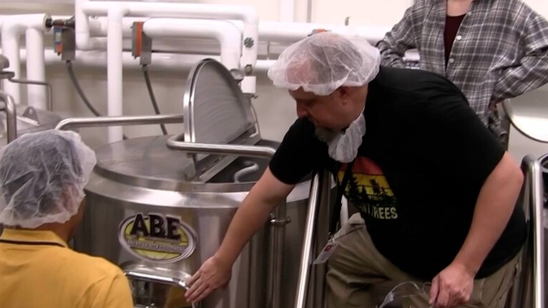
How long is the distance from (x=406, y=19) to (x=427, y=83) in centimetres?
63

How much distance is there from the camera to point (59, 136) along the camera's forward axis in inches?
43.9

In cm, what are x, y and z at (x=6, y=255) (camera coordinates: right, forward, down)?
(-44, 105, 17)

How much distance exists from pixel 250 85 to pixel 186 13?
42 centimetres

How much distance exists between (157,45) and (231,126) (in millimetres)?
937

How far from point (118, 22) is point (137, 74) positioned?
346 millimetres

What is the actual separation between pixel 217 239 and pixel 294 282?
0.28 meters

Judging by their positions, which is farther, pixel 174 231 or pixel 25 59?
pixel 25 59

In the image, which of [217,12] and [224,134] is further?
[217,12]

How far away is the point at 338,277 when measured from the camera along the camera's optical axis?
155 cm

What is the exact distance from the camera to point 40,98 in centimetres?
271

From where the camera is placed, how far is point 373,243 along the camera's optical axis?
148 centimetres

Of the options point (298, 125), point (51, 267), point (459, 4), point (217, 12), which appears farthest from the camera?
point (217, 12)

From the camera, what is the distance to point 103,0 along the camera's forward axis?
8.73 feet

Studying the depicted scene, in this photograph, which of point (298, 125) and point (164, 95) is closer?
point (298, 125)

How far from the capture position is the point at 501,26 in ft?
5.42

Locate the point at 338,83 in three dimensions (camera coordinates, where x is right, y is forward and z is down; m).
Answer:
(0.12, 1.20, -0.13)

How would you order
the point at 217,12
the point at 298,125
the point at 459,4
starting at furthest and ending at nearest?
1. the point at 217,12
2. the point at 459,4
3. the point at 298,125

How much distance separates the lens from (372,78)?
1.24m

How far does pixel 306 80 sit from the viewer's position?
47.6 inches

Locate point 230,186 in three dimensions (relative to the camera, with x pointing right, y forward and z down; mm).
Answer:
(-110, 1592, 82)

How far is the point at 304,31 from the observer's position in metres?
2.39

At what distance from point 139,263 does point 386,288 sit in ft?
2.19
